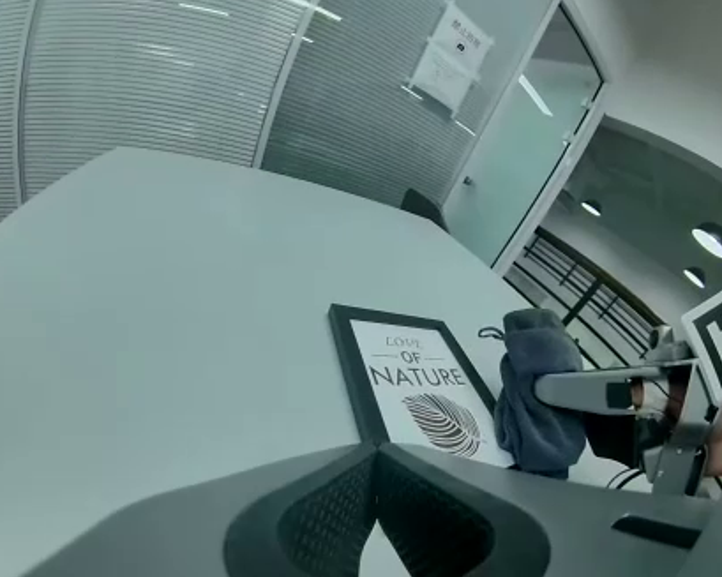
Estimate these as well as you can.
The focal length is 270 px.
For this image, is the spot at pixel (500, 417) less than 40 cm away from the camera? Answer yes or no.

Yes.

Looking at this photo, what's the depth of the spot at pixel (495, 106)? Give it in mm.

The spot at pixel (495, 106) sits about 1352 mm away.

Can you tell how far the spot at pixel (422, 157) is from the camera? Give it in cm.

Around 142.0 cm.

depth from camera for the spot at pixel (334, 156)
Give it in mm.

The spot at pixel (334, 156) sits about 1245 mm away.

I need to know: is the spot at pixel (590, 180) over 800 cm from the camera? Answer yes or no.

No.

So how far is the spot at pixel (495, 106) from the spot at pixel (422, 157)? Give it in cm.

The distance is about 58.2 cm.

